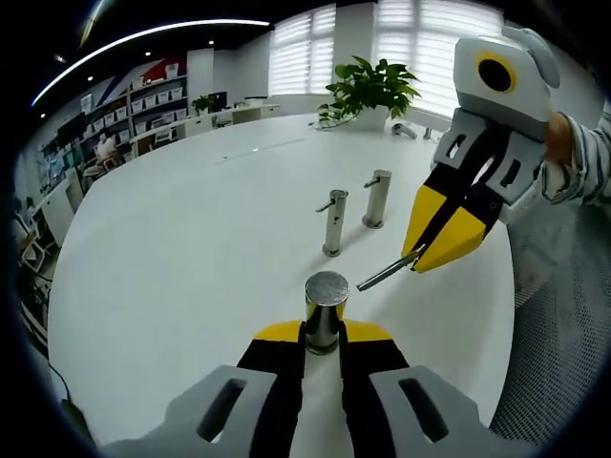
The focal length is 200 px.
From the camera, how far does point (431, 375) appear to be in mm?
50

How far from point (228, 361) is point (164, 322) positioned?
0.226 feet

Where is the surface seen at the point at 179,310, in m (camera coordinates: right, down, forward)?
(-0.116, 0.065, 0.130)

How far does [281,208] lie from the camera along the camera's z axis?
0.838 feet

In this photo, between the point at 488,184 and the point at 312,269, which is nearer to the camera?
the point at 488,184

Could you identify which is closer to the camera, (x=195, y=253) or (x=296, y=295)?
(x=296, y=295)

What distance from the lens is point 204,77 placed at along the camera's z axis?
10.203ft

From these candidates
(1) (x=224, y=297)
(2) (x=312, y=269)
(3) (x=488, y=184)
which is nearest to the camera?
(3) (x=488, y=184)

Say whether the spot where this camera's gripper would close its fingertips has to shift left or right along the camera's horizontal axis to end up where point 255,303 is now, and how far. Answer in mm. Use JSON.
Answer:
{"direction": "left", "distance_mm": 54}

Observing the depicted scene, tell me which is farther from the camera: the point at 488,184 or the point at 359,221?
the point at 359,221

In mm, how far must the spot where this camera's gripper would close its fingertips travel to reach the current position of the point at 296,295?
47

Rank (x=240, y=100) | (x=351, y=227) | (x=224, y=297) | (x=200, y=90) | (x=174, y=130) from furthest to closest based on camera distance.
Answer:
1. (x=240, y=100)
2. (x=200, y=90)
3. (x=174, y=130)
4. (x=351, y=227)
5. (x=224, y=297)

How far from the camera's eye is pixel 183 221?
22.4 cm

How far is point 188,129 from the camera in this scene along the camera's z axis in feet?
6.62

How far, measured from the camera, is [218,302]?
14.3 centimetres

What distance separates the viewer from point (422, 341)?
12.3cm

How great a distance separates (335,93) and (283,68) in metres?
3.42

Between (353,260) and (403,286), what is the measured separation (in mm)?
53

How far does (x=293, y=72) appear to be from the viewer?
275.8 centimetres

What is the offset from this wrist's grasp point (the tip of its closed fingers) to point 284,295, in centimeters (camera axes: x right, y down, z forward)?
(-3.2, -0.8, 4.0)

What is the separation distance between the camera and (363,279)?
0.564 feet

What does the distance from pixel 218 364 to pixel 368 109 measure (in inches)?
35.19

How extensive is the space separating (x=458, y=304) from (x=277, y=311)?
0.531 ft

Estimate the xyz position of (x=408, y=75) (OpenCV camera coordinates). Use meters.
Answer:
(0.375, -0.664, 0.595)

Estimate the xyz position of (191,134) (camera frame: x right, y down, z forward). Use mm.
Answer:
(-1724, -1339, 2083)

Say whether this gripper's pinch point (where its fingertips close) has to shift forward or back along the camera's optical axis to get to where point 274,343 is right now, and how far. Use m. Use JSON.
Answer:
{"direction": "back", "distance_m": 0.036}

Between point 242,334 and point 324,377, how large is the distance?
6.5 centimetres
